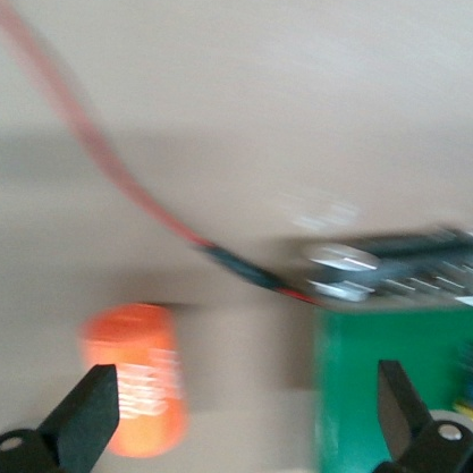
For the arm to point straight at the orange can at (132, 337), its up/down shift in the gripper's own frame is 22 millimeters down.
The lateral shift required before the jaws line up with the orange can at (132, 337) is 74 millimeters to the left.
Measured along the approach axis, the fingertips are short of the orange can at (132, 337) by 87 millimeters.
